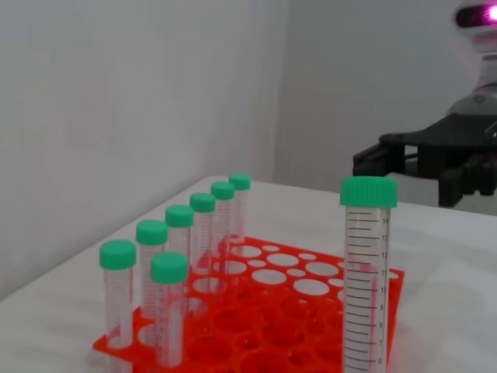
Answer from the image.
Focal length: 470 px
Please work out how wide the green cap @ 168,266 is. Measure in centimeters.
2.0

